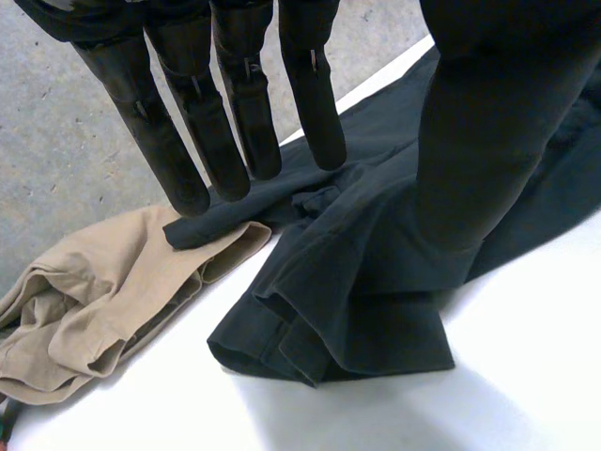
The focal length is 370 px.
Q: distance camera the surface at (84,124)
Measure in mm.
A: 556
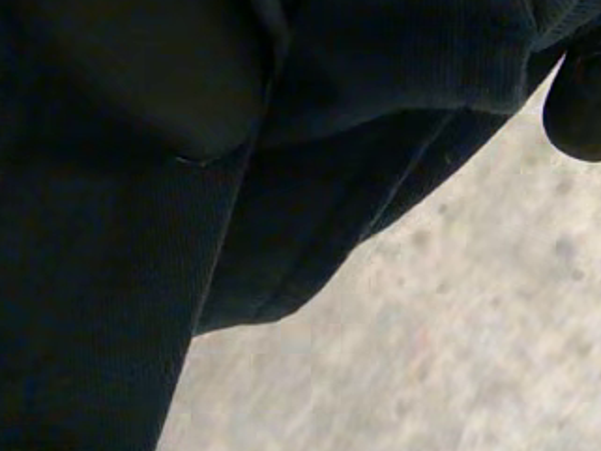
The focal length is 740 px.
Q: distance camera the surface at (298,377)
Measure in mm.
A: 566
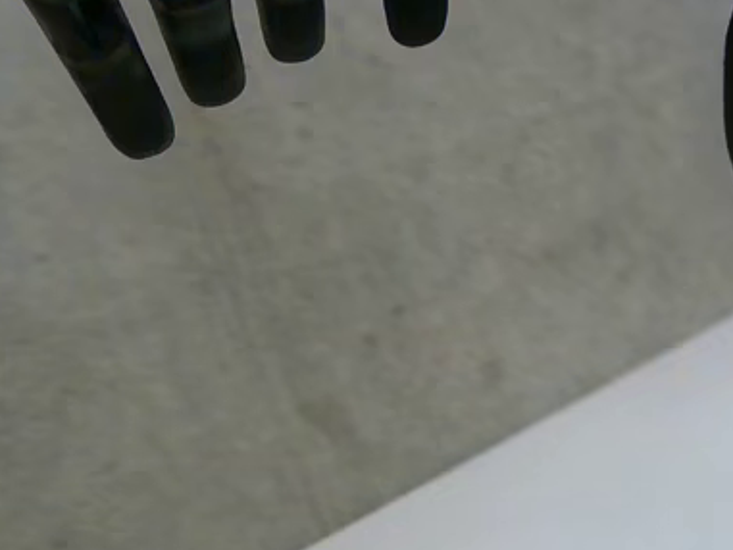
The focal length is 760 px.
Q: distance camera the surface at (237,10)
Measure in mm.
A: 697
